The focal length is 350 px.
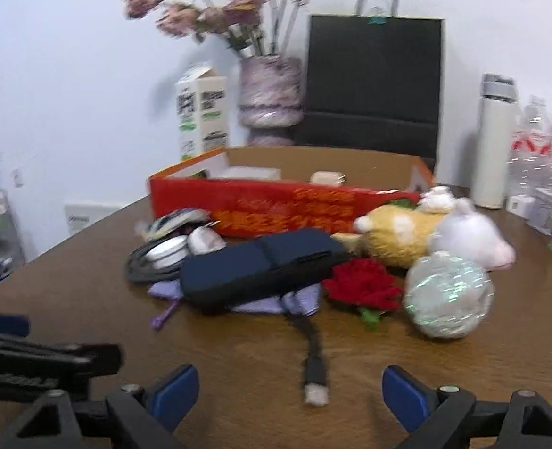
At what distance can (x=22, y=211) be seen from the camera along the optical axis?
1344mm

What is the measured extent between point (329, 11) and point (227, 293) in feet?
2.145

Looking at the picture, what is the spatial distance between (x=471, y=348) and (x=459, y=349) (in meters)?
0.011

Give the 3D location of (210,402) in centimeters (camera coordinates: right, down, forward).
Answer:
(-3.9, 10.2, 18.2)

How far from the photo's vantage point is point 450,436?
0.193ft

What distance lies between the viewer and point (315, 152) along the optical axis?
55.8 cm

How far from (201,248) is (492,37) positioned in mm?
677

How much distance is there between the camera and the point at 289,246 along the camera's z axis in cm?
28.4

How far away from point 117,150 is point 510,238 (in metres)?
1.034

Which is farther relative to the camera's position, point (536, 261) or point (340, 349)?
point (536, 261)

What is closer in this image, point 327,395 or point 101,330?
point 327,395

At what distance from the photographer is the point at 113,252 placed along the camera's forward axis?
0.386 metres

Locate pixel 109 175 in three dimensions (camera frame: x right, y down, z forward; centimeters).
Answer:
(-53.6, -17.7, 104.5)

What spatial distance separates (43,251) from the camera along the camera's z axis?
1376mm

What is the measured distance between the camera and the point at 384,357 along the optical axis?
212mm

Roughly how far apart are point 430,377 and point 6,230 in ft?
6.361

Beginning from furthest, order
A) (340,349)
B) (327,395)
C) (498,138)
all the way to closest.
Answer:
(498,138) > (340,349) > (327,395)

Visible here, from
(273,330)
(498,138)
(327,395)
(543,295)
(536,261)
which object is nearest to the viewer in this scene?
(327,395)

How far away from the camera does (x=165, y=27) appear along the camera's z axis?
540mm

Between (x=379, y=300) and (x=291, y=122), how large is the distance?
49.7cm

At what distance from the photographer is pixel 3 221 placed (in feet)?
4.563

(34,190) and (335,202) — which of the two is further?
(34,190)

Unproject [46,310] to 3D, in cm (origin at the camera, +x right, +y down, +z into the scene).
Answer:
(-22.0, 7.1, 27.6)
